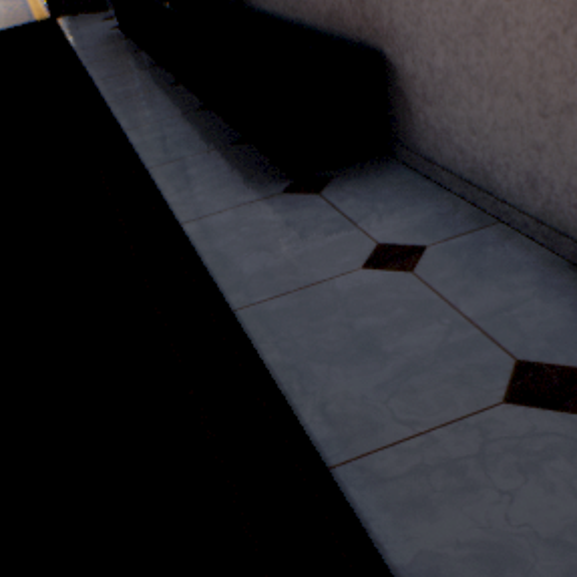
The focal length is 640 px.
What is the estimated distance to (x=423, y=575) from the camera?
1.08 m

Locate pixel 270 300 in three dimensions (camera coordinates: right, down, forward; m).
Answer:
(-0.06, 0.05, 2.00)

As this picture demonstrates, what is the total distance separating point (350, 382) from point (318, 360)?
0.44 ft

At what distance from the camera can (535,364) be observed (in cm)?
154

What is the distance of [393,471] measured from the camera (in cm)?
131

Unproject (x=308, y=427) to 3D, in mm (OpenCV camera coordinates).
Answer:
(48, 333, 1473)

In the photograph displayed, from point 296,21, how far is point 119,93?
65.7 inches

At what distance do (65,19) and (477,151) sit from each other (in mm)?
7540

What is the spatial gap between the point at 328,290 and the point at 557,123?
75 centimetres

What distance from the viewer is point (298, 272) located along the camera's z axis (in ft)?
6.96

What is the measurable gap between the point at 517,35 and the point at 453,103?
40 cm

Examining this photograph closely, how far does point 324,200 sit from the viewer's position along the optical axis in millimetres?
2579

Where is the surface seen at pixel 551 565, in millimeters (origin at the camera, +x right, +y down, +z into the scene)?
(462, 488, 1064)

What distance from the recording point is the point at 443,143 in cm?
245

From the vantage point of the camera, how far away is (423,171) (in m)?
2.63

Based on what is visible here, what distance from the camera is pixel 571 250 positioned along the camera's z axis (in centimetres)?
190

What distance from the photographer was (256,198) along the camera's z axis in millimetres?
2711
